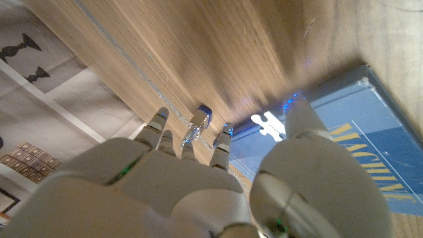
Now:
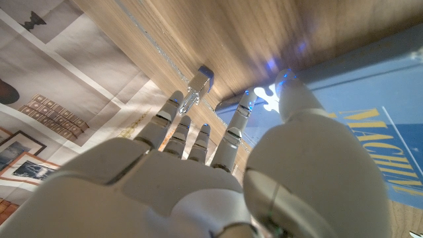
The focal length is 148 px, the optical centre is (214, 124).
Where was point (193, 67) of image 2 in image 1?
[193, 107]
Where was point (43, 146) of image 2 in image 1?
[17, 200]
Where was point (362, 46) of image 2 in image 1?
[327, 81]
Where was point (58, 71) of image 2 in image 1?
[52, 117]
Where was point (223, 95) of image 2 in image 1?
[220, 130]
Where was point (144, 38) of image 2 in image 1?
[147, 85]
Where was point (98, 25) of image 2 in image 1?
[100, 76]
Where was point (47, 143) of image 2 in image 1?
[21, 197]
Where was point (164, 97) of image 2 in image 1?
hidden
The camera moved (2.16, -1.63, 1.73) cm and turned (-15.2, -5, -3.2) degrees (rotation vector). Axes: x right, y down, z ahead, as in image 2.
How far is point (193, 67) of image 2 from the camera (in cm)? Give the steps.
In image 1: (193, 107)
Lens distortion: small, but non-square pixels can throw off triangulation
Depth by eye ≈ 25.1 cm
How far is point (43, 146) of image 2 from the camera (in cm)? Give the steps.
In image 1: (17, 200)
Lens distortion: small, but non-square pixels can throw off triangulation
Depth by eye ≈ 39.5 cm
